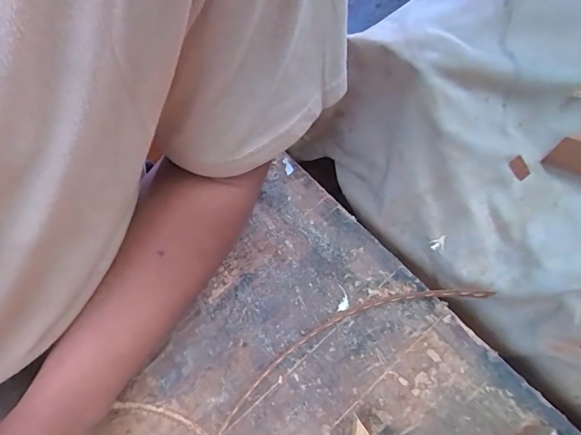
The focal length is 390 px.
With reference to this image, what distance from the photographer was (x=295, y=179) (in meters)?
0.399

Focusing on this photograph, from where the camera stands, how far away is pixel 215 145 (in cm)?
23.9

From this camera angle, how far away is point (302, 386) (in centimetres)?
32.0

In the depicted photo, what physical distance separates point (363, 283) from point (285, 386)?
0.110 meters

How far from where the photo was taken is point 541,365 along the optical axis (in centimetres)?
36.7

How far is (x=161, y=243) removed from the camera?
0.925 ft

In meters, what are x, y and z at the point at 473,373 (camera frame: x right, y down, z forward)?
(0.145, 0.124, 0.312)

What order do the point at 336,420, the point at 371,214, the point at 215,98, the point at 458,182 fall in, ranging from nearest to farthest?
the point at 215,98 → the point at 336,420 → the point at 458,182 → the point at 371,214

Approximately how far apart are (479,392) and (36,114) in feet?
1.109

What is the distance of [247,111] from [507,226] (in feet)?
0.819

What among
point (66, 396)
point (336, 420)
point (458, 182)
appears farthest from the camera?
point (458, 182)

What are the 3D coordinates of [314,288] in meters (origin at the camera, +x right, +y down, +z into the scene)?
(0.021, 0.063, 0.352)

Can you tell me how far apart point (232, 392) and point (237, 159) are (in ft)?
0.635

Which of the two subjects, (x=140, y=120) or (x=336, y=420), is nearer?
(x=140, y=120)

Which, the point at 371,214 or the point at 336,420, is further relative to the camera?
the point at 371,214

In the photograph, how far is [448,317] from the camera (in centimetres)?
33.3

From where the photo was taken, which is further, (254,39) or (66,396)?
(66,396)

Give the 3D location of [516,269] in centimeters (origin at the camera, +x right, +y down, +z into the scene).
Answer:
(19.3, 4.5, 34.0)

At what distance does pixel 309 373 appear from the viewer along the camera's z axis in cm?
32.3

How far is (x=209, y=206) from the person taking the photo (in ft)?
0.919

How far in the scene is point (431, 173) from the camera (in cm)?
34.5

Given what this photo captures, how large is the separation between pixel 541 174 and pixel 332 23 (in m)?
0.234

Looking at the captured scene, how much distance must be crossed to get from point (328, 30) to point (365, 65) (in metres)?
0.123
